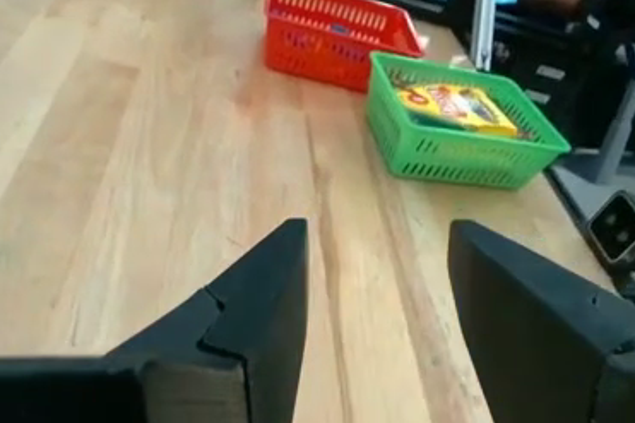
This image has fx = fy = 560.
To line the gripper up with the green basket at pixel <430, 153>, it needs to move seven centimetres to the right.
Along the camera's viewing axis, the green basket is forty-four centimetres out.
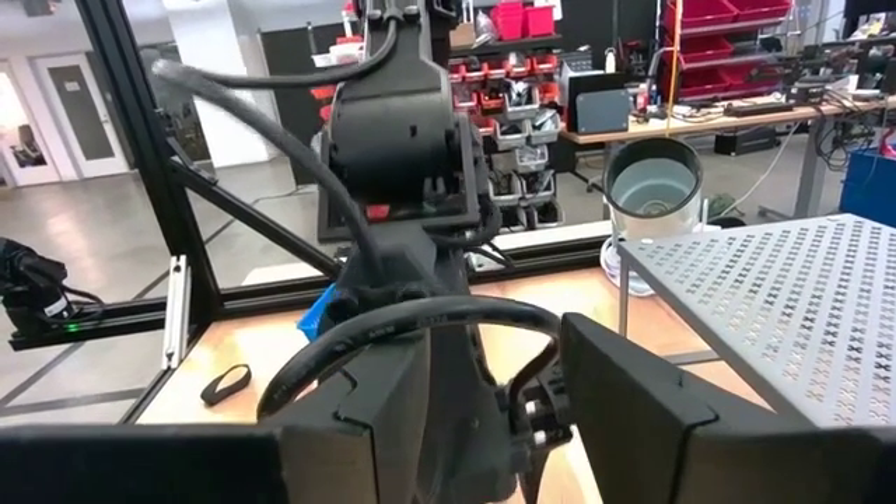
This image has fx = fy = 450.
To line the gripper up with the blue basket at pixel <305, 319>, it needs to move seventeen centimetres to the left.
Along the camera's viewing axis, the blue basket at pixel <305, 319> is fifty-one centimetres out.
